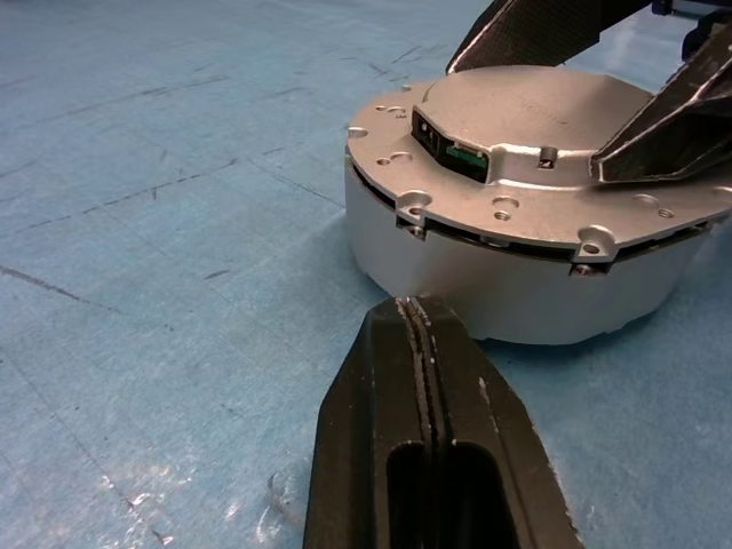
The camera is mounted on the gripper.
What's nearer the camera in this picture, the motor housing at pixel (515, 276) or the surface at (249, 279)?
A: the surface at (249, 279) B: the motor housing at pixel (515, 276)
B
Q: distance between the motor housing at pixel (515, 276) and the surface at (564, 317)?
17 millimetres
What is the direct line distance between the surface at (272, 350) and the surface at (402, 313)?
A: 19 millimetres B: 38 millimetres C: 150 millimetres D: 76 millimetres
B
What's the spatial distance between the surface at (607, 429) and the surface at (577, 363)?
18 millimetres
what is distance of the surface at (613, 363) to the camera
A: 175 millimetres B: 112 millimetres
B
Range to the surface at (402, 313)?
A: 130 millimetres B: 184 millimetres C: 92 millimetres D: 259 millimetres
C
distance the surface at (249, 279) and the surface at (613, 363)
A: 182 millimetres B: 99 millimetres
B
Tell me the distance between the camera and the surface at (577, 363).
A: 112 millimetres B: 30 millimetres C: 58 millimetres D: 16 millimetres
A
